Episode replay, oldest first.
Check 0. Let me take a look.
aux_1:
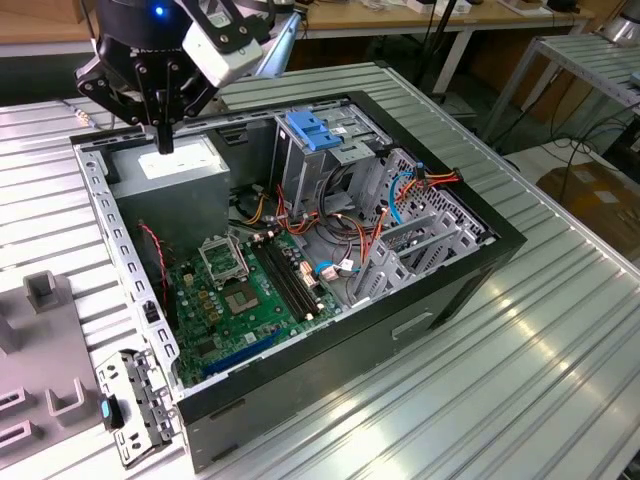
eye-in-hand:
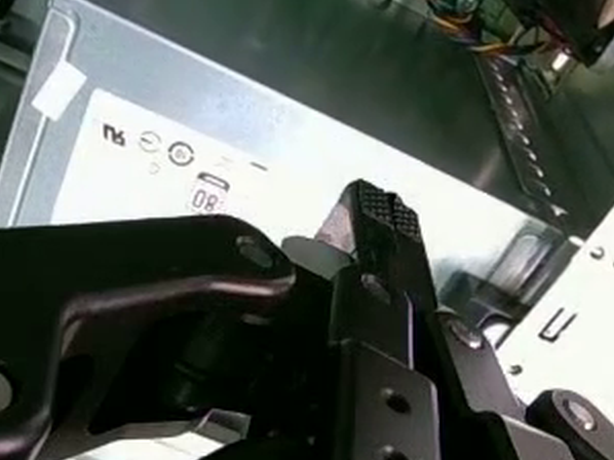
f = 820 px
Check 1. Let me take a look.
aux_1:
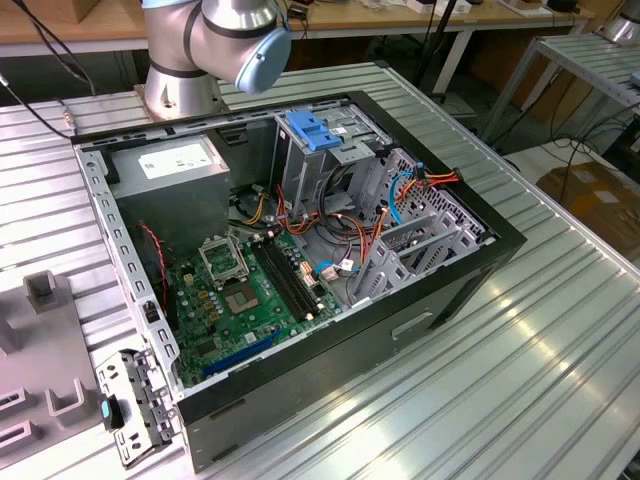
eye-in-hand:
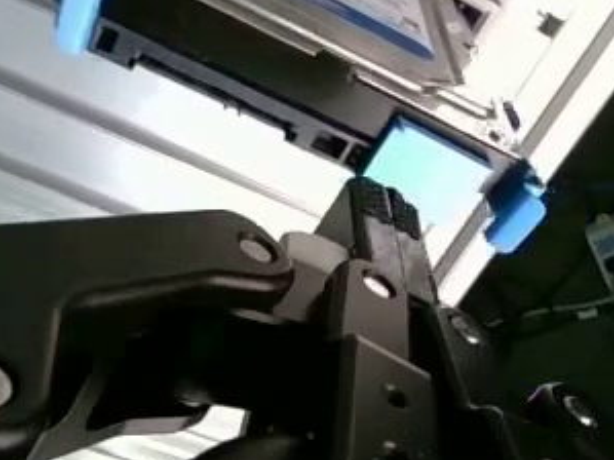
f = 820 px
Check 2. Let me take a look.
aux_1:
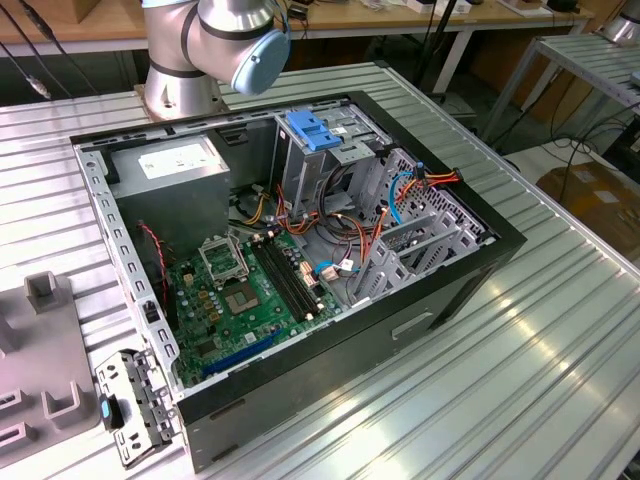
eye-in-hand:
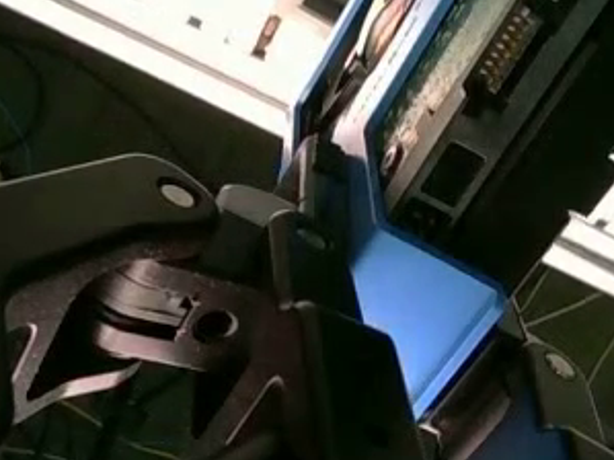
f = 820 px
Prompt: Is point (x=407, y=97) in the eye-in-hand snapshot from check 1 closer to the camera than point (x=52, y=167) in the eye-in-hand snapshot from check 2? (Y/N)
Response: Y

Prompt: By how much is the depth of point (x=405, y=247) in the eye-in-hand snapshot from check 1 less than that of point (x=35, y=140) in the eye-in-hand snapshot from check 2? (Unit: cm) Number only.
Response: 124.5

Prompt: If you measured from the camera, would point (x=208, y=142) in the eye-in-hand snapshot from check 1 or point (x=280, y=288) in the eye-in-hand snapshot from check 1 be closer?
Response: point (x=280, y=288) in the eye-in-hand snapshot from check 1

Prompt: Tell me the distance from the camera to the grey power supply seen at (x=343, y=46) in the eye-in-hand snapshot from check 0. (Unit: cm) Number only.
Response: 25.3

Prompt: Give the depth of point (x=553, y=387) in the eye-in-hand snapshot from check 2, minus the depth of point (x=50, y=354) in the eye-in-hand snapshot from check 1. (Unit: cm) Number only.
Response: 4.0

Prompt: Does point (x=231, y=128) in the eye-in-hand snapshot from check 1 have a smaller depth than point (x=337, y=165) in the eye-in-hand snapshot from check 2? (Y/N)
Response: N

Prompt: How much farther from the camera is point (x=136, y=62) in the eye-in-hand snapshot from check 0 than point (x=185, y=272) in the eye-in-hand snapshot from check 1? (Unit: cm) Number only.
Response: 9.4

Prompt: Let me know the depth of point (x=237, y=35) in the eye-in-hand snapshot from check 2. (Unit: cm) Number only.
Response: 47.3

